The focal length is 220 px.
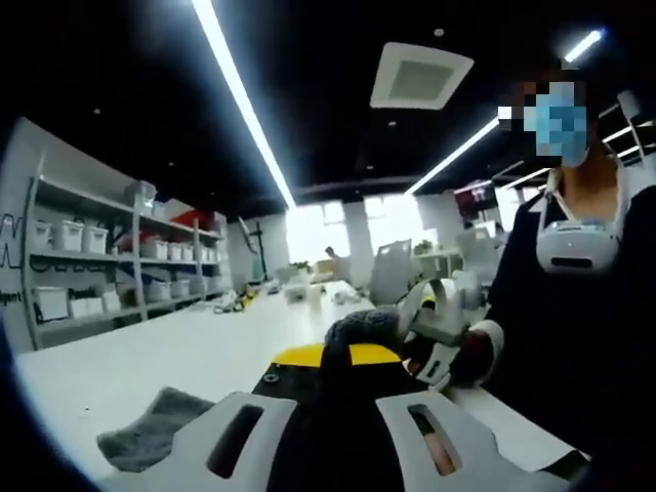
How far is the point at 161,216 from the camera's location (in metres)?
2.360

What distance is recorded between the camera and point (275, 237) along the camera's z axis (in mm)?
5976

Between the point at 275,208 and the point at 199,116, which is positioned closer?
the point at 199,116

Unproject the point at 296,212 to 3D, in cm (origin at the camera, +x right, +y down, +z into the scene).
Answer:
(-100.5, -91.7, 610.6)

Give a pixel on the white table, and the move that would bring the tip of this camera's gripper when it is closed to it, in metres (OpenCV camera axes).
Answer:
(195,354), offset (-0.358, 0.237, 0.312)

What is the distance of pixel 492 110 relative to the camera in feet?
7.115

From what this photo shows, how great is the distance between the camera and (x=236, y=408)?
0.049m

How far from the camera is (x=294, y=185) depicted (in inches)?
187.71

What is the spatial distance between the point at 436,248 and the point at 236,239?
538.7cm

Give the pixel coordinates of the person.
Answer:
(579, 308)

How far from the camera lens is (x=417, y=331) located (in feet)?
0.749

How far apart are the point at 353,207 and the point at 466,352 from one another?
19.959 ft

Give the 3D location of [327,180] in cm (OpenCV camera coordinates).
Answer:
(-10.4, -146.1, 482.9)

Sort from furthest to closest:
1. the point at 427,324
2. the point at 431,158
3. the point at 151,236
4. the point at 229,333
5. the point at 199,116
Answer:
the point at 431,158 > the point at 151,236 > the point at 199,116 > the point at 229,333 > the point at 427,324

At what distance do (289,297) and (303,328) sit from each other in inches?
21.13

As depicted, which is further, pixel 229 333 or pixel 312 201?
pixel 312 201

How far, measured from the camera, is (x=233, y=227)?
5.649 m

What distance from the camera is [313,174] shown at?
173.52 inches

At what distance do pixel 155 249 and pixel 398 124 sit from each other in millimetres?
3888
